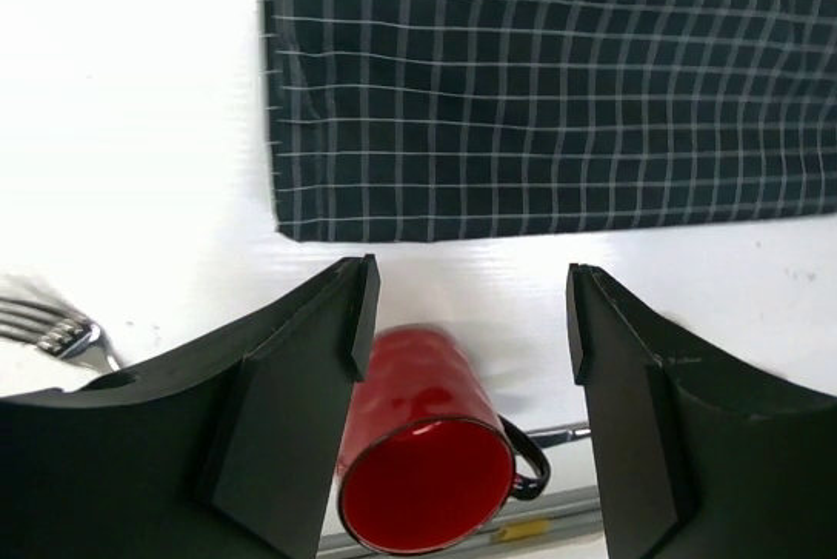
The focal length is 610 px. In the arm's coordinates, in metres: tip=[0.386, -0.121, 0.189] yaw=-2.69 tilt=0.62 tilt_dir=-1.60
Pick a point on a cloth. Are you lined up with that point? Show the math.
Cloth: at (531, 31)
Going straight down, the gripper lands at: (376, 133)
Error right in the image ≈ 0.079 m
Error up in the image ≈ 0.047 m
Image right, in the arm's axes = (cos(yaw), sin(yaw)) = (cos(-2.69), sin(-2.69)) = (-0.900, -0.436)
Image up, in the arm's axes = (-sin(yaw), cos(yaw)) = (0.436, -0.900)
Move = error right * image right + error up * image up = 0.079 * (-0.900, -0.436) + 0.047 * (0.436, -0.900) = (-0.051, -0.077) m
Goal = tip + move = (0.386, -0.121) + (-0.051, -0.077) = (0.335, -0.198) m
Length of the move = sqrt((-0.051)^2 + (-0.077)^2) = 0.092 m
Lined up (within 0.02 m)? 0.092 >= 0.02, so no
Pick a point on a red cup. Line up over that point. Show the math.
Red cup: at (425, 470)
Going straight down, the gripper lands at: (376, 133)
Error right in the image ≈ 0.015 m
Error up in the image ≈ -0.197 m
Image right, in the arm's axes = (cos(yaw), sin(yaw)) = (cos(-2.69), sin(-2.69)) = (-0.900, -0.436)
Image up, in the arm's axes = (-sin(yaw), cos(yaw)) = (0.436, -0.900)
Move = error right * image right + error up * image up = 0.015 * (-0.900, -0.436) + (-0.197) * (0.436, -0.900) = (-0.099, 0.171) m
Goal = tip + move = (0.386, -0.121) + (-0.099, 0.171) = (0.287, 0.050) m
Length of the move = sqrt((-0.099)^2 + 0.171^2) = 0.198 m
Lined up before moving (within 0.02 m)? 0.198 >= 0.02, so no
